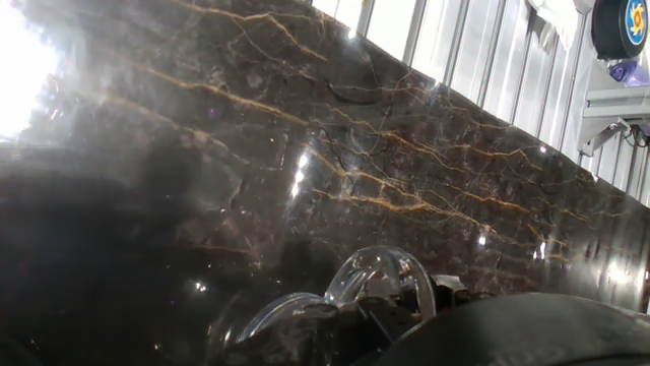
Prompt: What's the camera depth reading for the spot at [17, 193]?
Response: Roughly 18.7 centimeters.

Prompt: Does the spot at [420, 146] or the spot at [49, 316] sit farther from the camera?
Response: The spot at [420, 146].

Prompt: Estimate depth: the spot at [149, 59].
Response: Roughly 21.4 centimeters.

